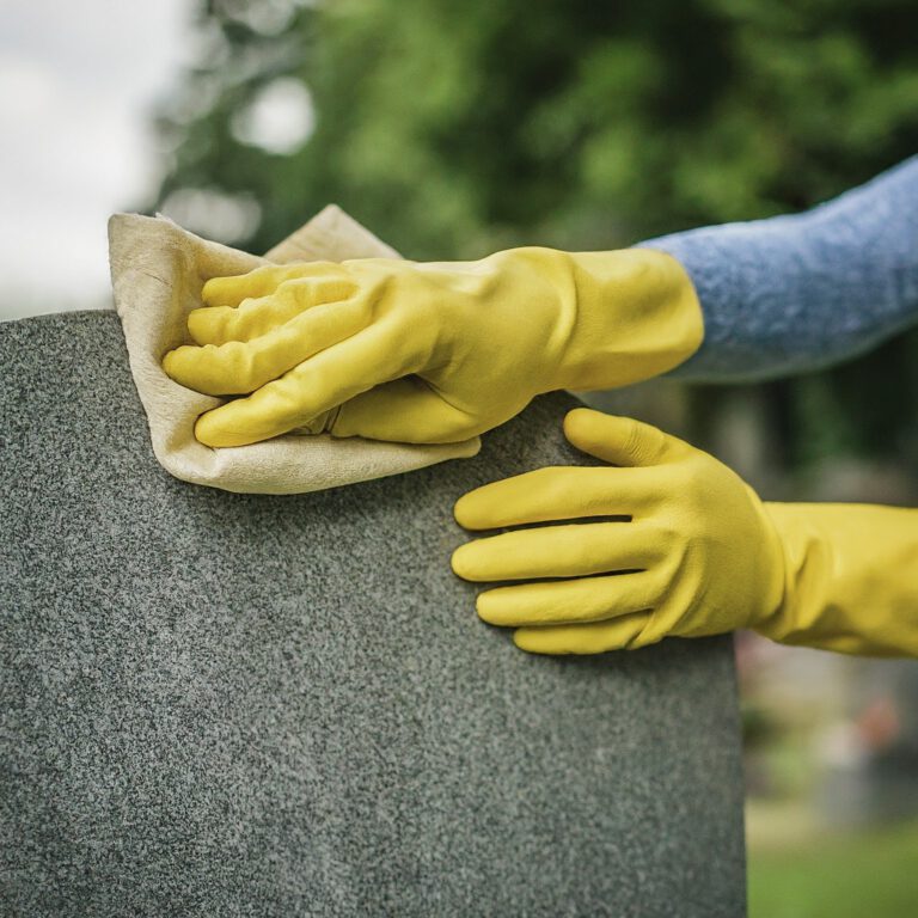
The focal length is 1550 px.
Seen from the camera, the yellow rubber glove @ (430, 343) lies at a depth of 0.765 meters.
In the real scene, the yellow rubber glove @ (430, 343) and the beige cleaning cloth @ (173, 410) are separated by 0.131 meters, point to point.
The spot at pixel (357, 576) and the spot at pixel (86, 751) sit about 0.167 meters from each other.
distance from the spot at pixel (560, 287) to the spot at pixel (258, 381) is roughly 0.180 meters
